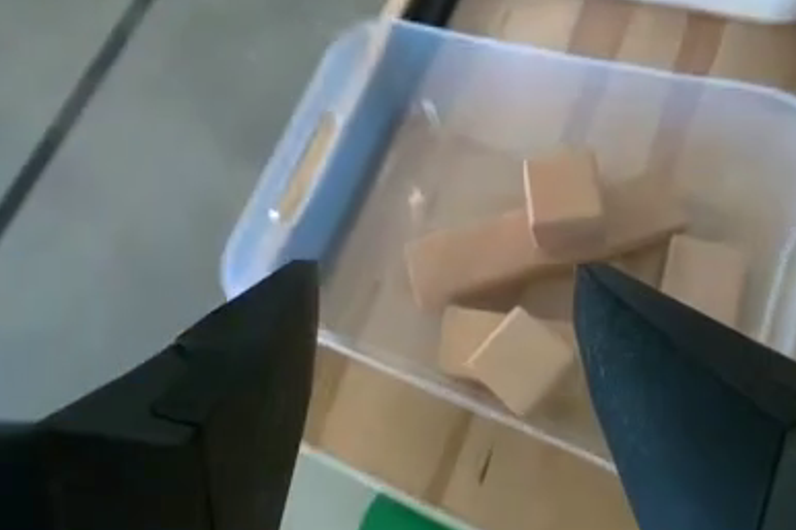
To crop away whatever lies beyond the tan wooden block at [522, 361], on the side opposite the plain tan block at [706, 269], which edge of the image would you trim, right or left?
Left.
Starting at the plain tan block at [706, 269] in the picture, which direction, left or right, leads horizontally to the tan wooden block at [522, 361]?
Left.
